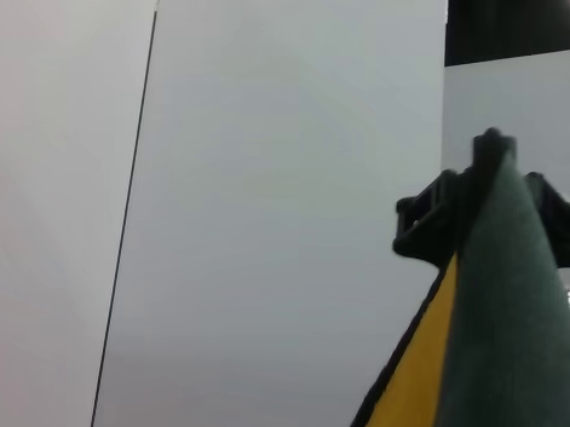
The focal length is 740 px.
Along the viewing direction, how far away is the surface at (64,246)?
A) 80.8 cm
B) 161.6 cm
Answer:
A
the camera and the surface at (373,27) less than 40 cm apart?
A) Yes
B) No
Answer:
B
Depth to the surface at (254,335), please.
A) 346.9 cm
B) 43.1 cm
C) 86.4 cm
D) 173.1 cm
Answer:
C
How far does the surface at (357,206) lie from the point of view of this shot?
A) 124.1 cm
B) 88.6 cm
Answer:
B
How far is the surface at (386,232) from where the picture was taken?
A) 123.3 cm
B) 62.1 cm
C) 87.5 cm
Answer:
C
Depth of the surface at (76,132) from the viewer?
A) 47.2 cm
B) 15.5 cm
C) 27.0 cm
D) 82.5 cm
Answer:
D
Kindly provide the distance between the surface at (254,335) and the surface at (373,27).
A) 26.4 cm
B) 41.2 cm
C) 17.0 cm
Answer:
B
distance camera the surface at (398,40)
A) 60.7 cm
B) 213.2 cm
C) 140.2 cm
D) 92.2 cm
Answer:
D
